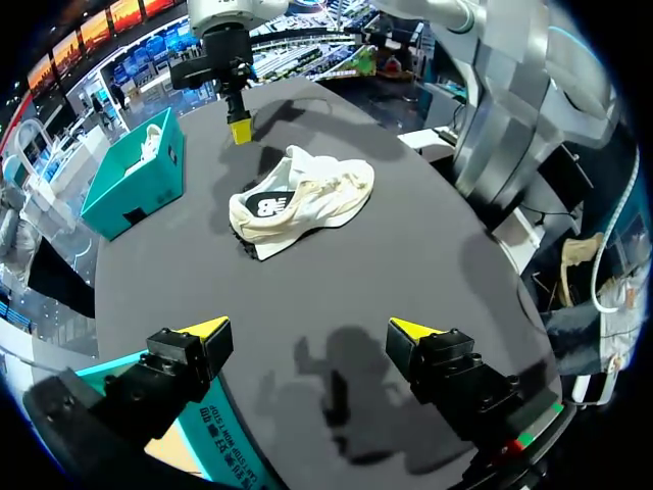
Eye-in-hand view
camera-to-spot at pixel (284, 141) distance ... 54.4cm.
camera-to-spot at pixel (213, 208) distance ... 43.8cm.
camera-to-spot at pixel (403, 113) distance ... 205.2cm.
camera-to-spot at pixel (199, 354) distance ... 6.3cm.
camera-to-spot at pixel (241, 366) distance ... 28.4cm.
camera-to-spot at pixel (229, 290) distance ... 34.7cm.
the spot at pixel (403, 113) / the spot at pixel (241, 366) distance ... 269.9cm.
